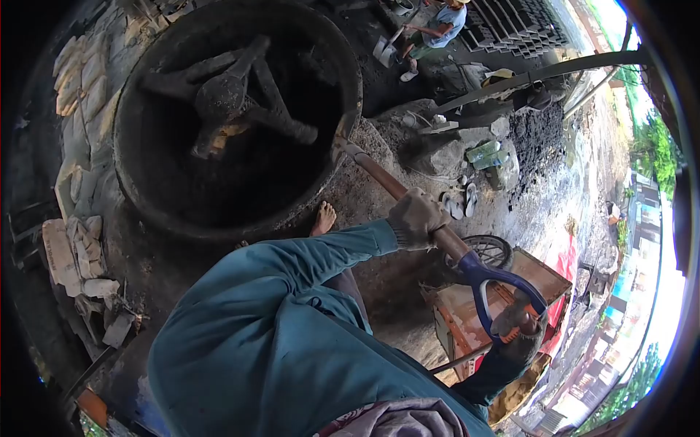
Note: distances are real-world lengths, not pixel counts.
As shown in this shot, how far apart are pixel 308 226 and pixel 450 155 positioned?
98.6cm

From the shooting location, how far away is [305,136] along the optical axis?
3.761 ft

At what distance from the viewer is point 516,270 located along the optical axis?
1.154 meters

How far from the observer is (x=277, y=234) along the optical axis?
1.246 metres

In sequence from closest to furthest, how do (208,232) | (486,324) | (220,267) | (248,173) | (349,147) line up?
(220,267)
(486,324)
(349,147)
(208,232)
(248,173)

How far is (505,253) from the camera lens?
116.9cm

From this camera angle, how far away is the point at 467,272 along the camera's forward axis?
0.341 metres

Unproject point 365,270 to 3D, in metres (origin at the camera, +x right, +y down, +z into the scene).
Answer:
(0.115, 0.311, 1.384)

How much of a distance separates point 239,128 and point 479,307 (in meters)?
1.494

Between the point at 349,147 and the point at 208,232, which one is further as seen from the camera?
the point at 208,232

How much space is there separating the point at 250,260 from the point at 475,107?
205.7cm

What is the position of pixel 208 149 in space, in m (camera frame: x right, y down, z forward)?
(-0.761, -0.388, 1.015)

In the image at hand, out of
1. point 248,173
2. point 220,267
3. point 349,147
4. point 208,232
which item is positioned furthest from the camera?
point 248,173

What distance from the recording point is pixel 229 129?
3.961 ft

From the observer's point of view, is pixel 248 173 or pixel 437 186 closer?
pixel 437 186

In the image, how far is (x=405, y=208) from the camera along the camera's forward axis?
1.349 feet

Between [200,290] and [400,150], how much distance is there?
4.829 feet

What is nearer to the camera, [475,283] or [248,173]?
[475,283]

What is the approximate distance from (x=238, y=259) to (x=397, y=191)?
13.83 inches

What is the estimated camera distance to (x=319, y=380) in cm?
15.2

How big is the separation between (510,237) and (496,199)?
0.573 metres

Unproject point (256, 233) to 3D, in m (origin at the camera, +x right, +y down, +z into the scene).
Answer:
(-0.463, 0.068, 1.082)

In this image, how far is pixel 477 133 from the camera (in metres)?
1.299
